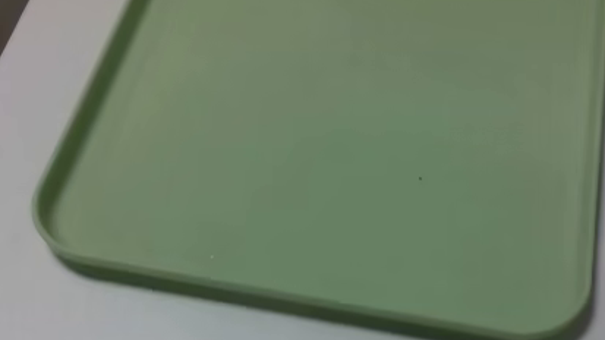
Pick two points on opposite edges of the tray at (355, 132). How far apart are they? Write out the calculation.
Physical size: about 25.6 cm
Opposite edges: (82, 105), (601, 142)
Size in pixels = sqrt((601 - 82)^2 + (142 - 105)^2) = 520 px
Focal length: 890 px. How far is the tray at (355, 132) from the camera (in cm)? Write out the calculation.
Distance from the camera = focal length * physical size / size in pixels = 890 * 25.6 / 520 = 43.8 cm
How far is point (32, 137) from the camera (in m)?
0.441
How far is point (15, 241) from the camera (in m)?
0.407
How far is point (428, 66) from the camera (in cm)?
46.6
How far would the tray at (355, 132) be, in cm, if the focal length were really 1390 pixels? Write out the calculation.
Distance from the camera = focal length * physical size / size in pixels = 1390 * 25.6 / 520 = 68.4 cm
